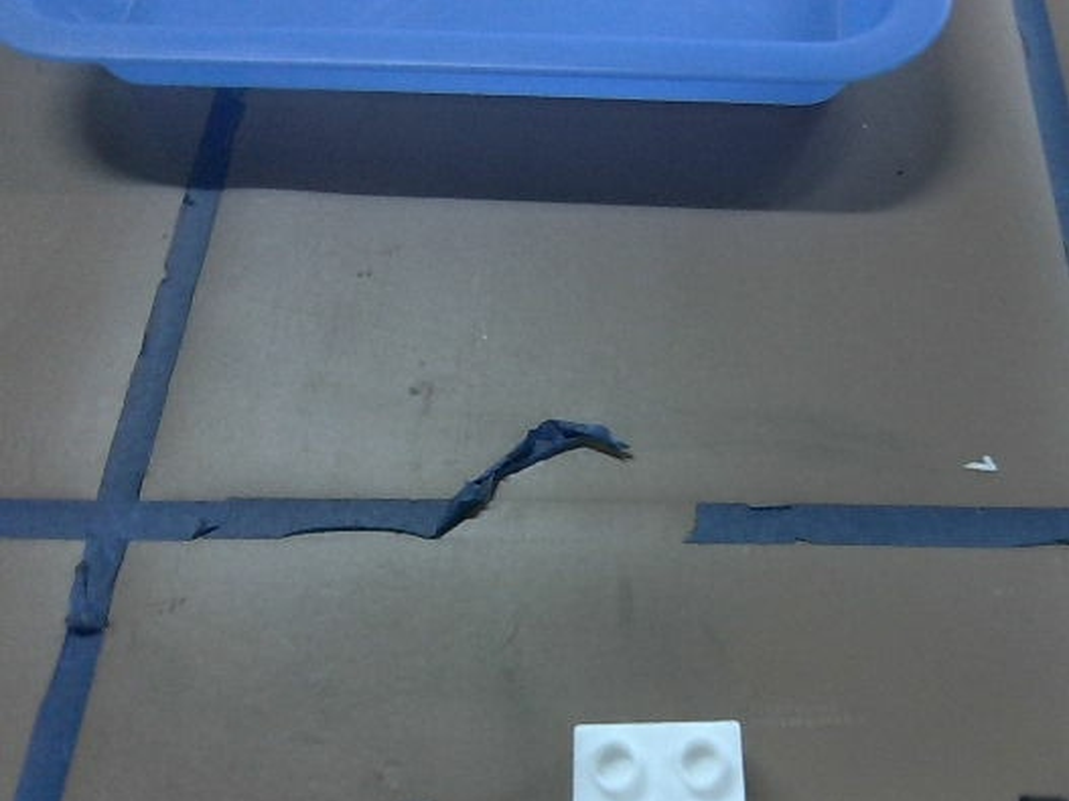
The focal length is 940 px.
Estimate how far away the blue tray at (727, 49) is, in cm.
24.0
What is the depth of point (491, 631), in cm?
20.8
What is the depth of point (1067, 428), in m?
0.23
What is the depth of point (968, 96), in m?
0.27
